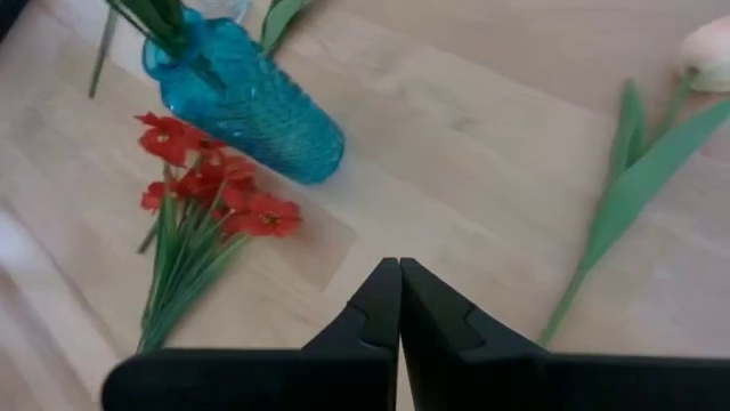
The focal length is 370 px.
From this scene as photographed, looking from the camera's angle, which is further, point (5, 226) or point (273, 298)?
point (5, 226)

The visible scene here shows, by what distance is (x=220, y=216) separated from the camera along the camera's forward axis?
27.9 cm

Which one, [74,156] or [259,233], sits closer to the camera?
[259,233]

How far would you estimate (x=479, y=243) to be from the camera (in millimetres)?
228

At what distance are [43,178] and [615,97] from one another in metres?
0.52

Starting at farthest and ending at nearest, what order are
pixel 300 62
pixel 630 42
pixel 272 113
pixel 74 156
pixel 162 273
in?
pixel 74 156
pixel 300 62
pixel 162 273
pixel 630 42
pixel 272 113

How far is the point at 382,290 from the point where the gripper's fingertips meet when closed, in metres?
0.03

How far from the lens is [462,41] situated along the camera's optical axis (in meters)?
0.26

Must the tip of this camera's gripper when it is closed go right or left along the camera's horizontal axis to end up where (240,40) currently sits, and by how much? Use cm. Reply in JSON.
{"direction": "left", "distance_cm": 6.9}

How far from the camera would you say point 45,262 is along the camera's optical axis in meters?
0.35

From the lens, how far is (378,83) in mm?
275

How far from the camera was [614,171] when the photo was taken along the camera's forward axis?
0.21 m

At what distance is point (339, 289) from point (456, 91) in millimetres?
157

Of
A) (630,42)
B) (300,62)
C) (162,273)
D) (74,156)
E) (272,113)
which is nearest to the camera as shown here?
(272,113)

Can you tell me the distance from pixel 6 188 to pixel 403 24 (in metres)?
0.46

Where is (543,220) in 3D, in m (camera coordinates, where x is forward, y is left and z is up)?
(0.219, -0.105, -0.008)

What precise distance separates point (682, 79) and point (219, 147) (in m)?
0.31

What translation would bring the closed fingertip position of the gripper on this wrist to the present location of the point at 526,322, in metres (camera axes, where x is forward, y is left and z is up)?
(0.101, -0.081, -0.047)

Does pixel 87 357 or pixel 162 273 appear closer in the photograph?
pixel 162 273

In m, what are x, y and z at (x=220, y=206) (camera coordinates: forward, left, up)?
(0.280, 0.111, 0.002)

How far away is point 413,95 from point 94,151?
1.062 ft

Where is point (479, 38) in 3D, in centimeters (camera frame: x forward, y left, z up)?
(25.7, -7.9, 11.9)

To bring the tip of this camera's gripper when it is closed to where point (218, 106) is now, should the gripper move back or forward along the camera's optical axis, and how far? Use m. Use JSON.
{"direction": "forward", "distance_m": 0.062}

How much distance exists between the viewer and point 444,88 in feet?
0.85

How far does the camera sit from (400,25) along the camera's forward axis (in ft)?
0.92

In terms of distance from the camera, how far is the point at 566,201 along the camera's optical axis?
0.712 feet

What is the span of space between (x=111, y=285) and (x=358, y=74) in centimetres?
27.9
